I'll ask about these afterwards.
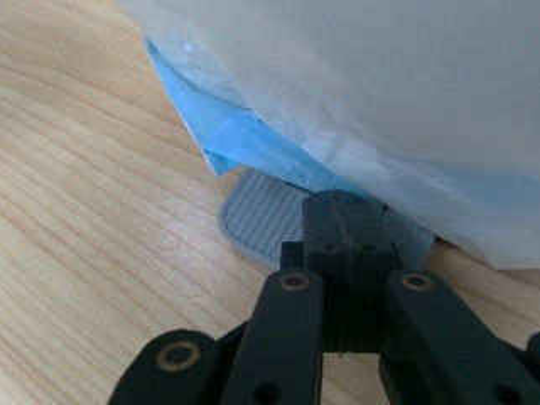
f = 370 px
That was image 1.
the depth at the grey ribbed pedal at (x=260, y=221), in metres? 0.123 meters
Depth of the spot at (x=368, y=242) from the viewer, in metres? 0.079 meters
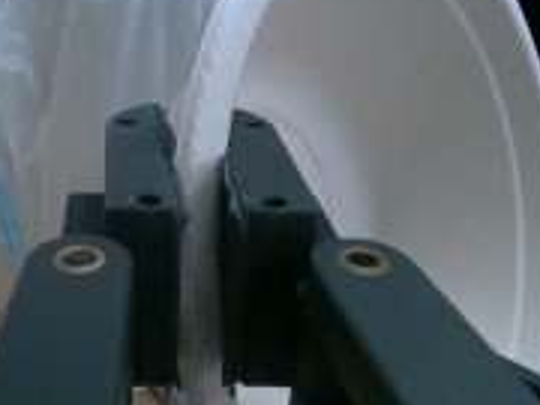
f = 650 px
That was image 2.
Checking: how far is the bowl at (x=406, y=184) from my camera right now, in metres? 0.216 meters
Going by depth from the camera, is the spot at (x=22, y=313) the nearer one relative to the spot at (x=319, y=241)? yes
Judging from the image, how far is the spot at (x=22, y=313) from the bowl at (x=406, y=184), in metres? 0.167 meters
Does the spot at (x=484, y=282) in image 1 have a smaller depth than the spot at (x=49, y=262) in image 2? no
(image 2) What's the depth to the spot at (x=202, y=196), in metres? 0.098 meters
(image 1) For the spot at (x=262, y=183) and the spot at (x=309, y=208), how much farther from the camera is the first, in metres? 0.034 meters
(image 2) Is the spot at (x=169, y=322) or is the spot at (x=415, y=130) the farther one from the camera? the spot at (x=415, y=130)
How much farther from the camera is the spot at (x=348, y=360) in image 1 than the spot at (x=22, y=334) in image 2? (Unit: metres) 0.040 meters
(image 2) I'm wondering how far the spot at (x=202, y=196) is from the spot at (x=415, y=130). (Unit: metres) 0.128 meters
